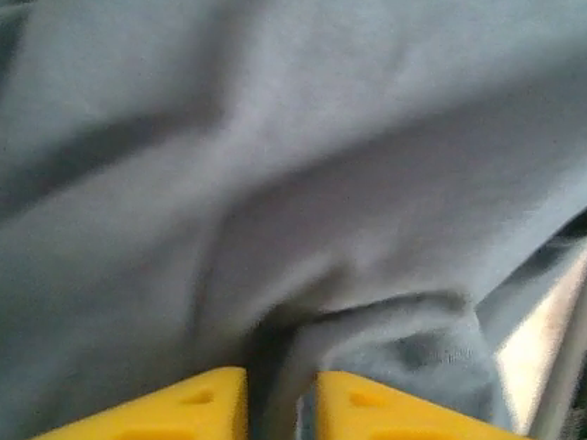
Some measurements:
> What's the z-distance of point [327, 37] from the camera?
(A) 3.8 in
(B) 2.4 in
A
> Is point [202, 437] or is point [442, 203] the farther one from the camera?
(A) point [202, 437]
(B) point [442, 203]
B
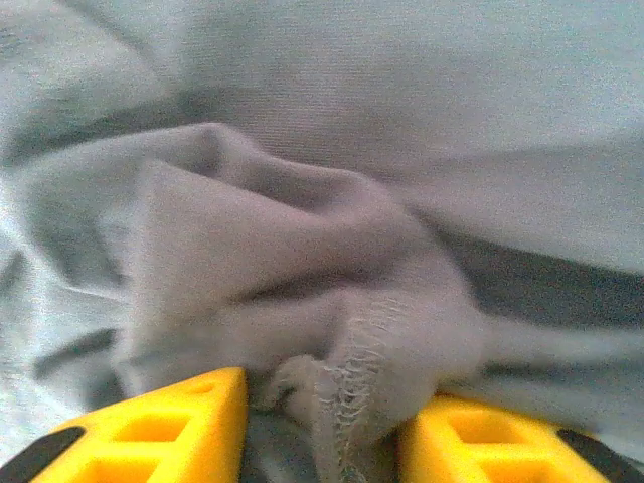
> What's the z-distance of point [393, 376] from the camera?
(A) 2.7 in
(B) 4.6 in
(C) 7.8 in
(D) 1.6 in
A
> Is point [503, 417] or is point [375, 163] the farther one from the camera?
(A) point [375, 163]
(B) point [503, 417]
A
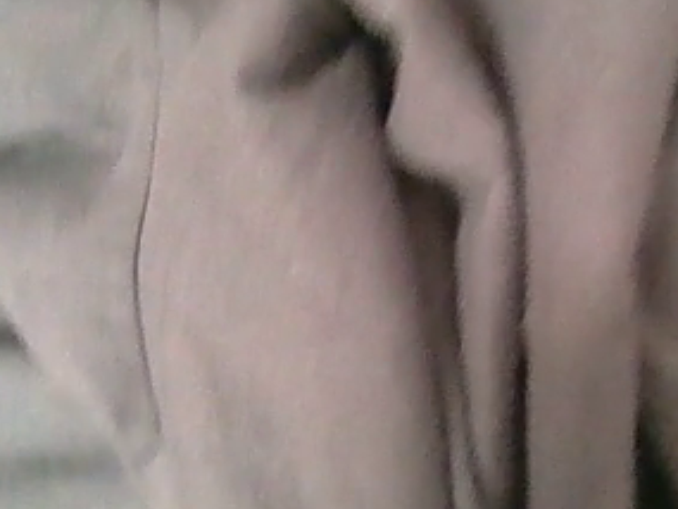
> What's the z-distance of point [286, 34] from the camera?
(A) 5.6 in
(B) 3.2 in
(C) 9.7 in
A
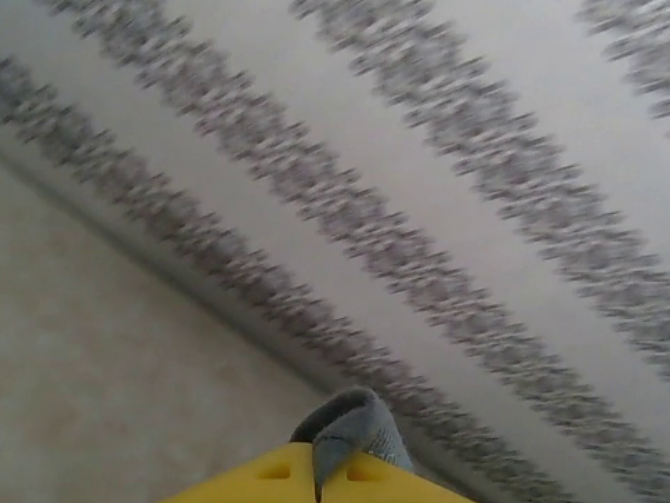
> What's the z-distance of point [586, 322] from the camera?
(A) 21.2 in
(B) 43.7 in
A
